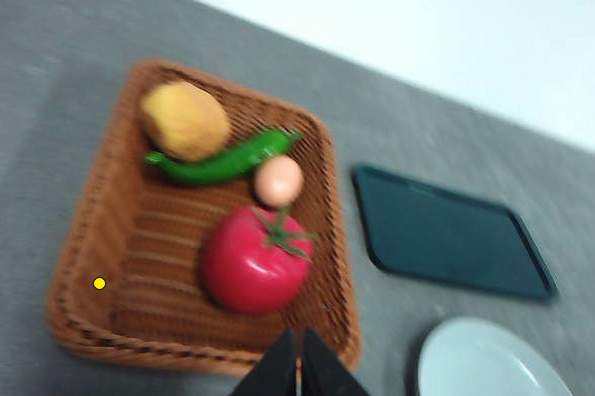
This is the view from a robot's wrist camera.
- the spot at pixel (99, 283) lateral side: Left
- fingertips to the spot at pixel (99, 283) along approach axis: 16 cm
